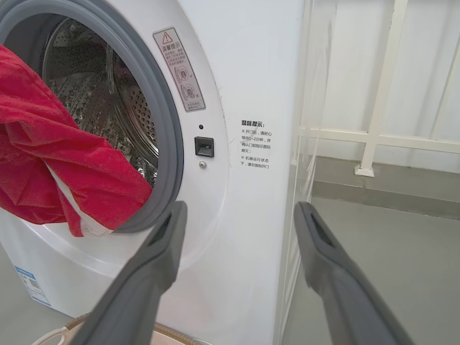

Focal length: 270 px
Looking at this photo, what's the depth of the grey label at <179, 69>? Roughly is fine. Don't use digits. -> two hundred seventy millimetres
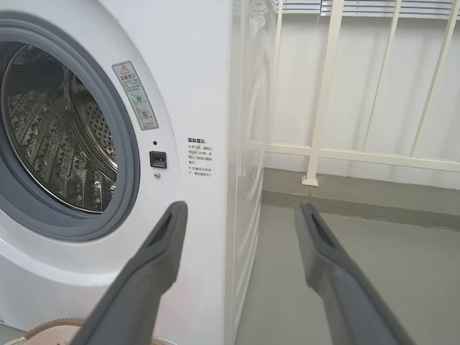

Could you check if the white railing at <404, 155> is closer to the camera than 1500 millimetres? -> yes
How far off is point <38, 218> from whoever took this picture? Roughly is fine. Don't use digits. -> four hundred sixty-two millimetres
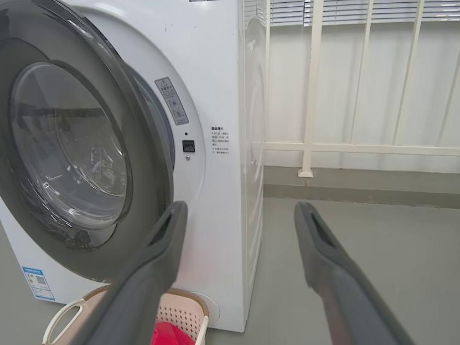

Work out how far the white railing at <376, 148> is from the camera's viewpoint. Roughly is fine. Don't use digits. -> one thousand two hundred thirty-six millimetres
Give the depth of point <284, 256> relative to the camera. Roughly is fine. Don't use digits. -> eight hundred seventy-five millimetres
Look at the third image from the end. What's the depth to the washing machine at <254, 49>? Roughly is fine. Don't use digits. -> two hundred twenty millimetres
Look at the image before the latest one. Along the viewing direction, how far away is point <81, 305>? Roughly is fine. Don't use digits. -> four hundred seventy-six millimetres
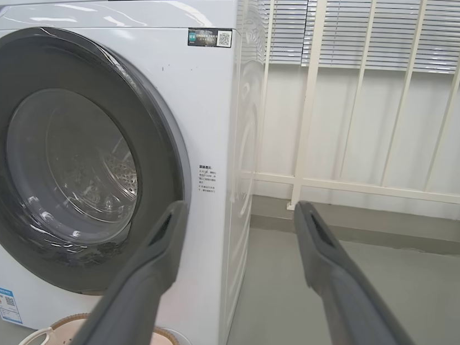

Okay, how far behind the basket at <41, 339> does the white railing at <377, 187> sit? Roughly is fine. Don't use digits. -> seven hundred three millimetres
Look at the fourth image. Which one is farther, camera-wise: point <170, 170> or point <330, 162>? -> point <330, 162>
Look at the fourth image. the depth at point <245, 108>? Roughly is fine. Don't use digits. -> five hundred thirty-six millimetres
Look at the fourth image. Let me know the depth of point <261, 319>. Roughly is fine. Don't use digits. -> seven hundred sixty-eight millimetres
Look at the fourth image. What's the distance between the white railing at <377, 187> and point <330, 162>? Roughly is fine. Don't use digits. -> two hundred thirty-three millimetres
